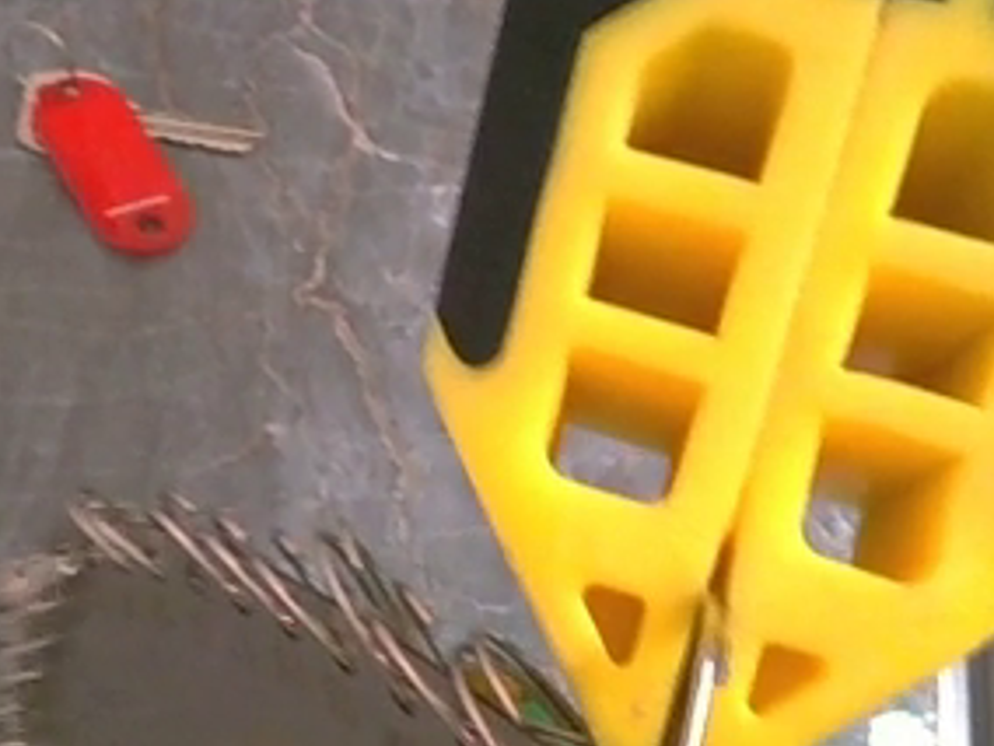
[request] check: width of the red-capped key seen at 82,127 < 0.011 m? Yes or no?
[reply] no
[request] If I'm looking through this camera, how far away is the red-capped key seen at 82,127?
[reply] approx. 11.7 in
